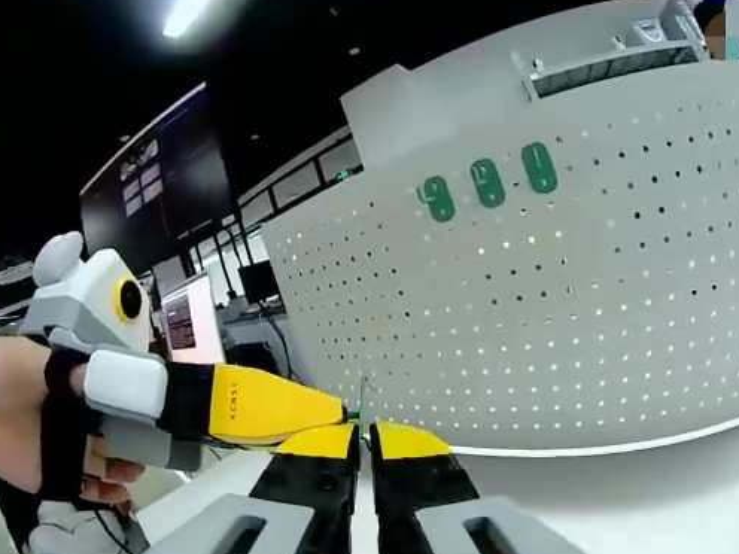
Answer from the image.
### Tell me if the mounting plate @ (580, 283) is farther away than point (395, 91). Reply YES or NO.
NO

